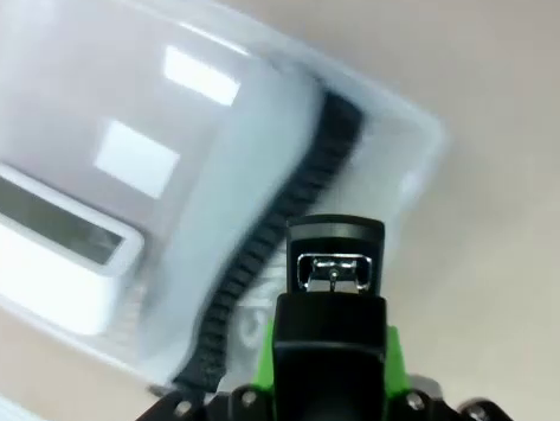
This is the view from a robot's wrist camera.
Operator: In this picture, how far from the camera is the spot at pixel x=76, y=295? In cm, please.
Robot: Looks like 23.2 centimetres.
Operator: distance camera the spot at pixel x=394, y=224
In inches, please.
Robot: 11.9 inches.
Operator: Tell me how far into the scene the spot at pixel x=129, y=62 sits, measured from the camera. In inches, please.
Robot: Depth: 10.3 inches.
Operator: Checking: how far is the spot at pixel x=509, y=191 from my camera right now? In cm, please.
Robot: Roughly 29.7 centimetres from the viewpoint.
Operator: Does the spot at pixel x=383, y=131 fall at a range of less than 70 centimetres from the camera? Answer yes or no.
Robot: Yes.
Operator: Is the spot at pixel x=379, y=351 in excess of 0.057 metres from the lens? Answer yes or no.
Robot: Yes.
